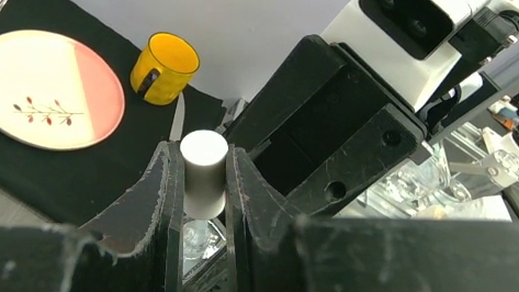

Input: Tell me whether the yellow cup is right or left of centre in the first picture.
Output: Left.
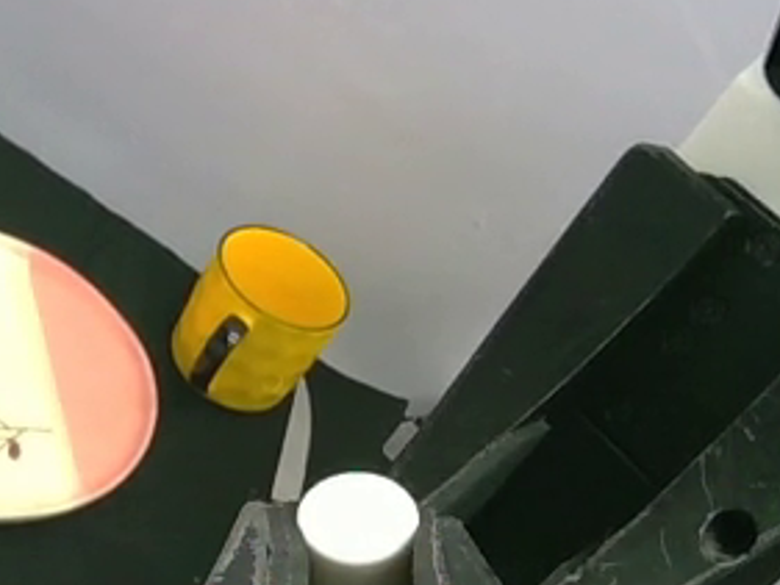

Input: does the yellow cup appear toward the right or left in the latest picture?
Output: Left.
